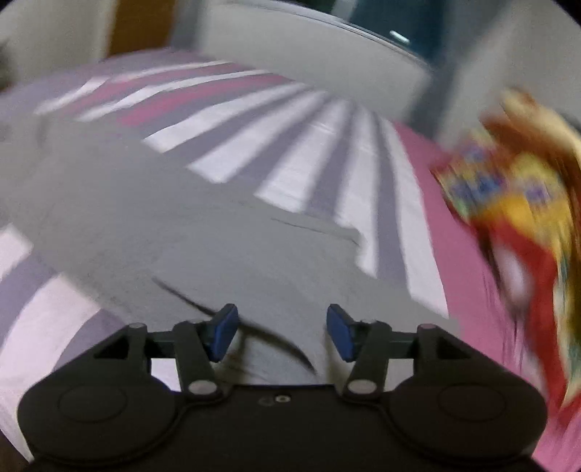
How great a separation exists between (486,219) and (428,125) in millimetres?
1509

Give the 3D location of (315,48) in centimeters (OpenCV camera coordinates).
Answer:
(21.6, -140.8, 150.1)

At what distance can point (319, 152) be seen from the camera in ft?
1.442

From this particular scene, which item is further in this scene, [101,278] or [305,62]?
[305,62]

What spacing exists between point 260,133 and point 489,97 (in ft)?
6.538

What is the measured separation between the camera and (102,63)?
23.15 inches

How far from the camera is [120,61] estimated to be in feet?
2.100

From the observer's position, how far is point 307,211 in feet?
0.988

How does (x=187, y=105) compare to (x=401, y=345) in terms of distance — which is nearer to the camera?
(x=401, y=345)

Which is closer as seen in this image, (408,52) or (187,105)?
(187,105)

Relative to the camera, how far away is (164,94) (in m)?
0.465

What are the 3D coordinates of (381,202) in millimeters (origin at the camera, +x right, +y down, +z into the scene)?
(146, -71, 387)

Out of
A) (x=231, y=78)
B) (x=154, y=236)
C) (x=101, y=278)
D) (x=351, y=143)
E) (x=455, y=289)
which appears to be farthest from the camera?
(x=231, y=78)

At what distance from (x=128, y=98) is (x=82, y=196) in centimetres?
34.2

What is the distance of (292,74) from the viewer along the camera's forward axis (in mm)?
1642

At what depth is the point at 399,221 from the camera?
0.369 meters

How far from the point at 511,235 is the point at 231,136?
0.507m

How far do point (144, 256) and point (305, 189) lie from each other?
216 millimetres

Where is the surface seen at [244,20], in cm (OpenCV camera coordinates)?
(-29.9, -168.4, 142.8)

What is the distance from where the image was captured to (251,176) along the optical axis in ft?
1.038

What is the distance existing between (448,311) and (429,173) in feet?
1.655

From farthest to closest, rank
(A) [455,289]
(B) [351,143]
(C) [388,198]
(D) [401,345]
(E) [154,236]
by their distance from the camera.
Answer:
(B) [351,143] → (C) [388,198] → (A) [455,289] → (E) [154,236] → (D) [401,345]

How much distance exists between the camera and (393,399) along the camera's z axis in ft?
0.165
